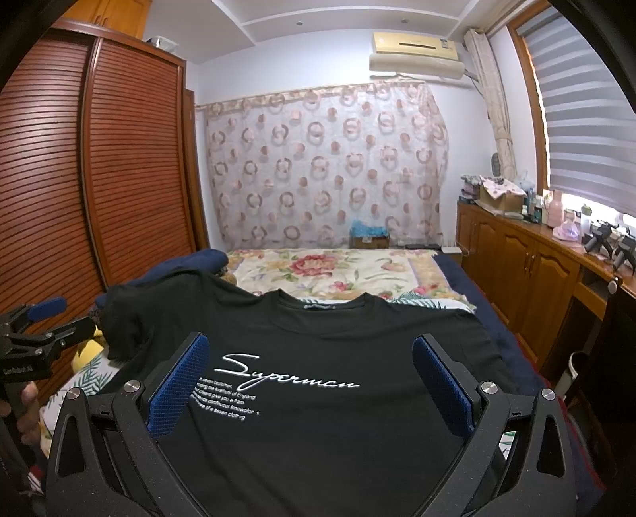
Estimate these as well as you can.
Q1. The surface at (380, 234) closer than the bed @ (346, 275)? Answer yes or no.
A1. no

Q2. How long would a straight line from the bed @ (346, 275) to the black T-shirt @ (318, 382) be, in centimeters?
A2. 97.2 cm

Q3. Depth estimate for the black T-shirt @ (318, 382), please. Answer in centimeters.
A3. 29.0 cm

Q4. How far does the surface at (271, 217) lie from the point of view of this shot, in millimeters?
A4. 2267 mm

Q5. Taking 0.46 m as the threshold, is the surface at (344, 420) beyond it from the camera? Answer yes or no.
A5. no

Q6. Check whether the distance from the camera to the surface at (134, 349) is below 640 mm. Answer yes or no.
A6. yes

